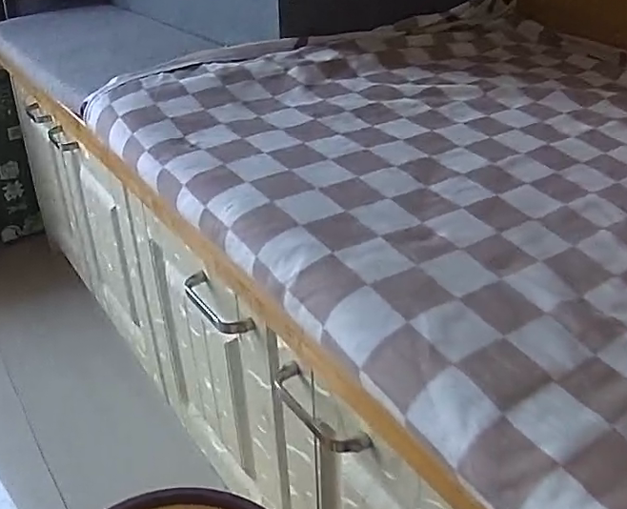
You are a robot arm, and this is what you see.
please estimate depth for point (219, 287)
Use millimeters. About 646 mm.
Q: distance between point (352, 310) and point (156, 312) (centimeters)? About 54.1 cm.
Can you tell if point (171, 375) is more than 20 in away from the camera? Yep.
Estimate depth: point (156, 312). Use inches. About 35.3 in.
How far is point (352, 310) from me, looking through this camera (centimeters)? About 40.5 cm.
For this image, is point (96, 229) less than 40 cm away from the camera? Nope.
